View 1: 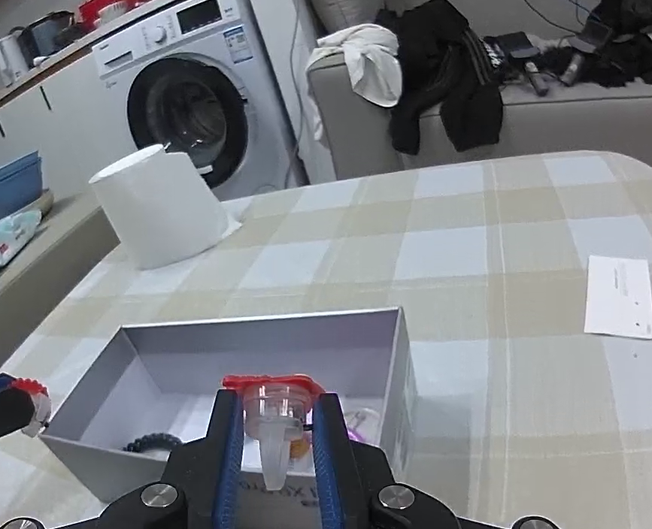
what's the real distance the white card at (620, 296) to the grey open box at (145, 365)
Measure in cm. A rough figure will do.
33 cm
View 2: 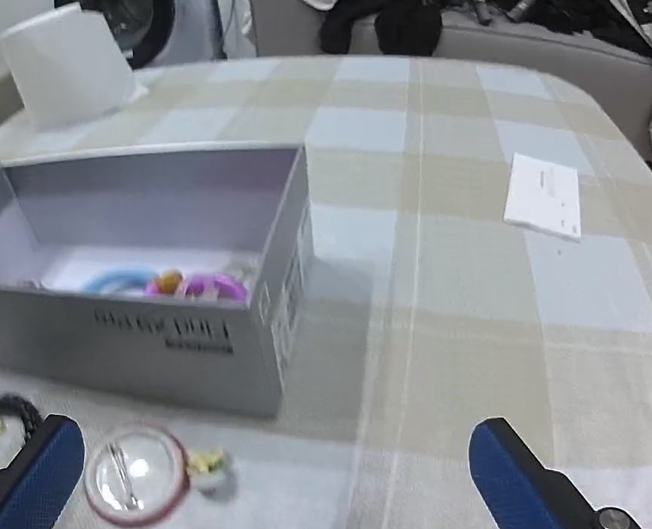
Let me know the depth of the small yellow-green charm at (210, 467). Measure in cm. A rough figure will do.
15 cm
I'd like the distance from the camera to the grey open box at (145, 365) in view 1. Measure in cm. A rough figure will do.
29 cm
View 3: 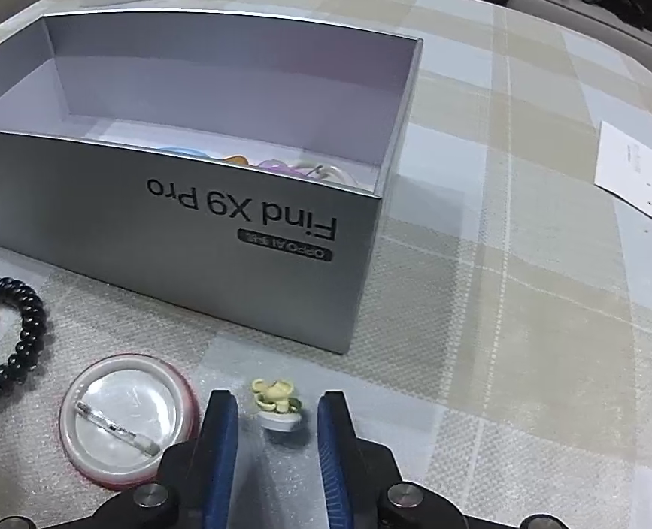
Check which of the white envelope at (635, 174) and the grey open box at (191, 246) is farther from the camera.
the white envelope
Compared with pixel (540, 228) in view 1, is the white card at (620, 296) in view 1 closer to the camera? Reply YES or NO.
YES
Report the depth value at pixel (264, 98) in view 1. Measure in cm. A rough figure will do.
138 cm
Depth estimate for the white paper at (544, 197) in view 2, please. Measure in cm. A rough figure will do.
27 cm
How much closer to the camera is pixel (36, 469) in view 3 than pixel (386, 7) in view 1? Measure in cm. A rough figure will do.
136 cm
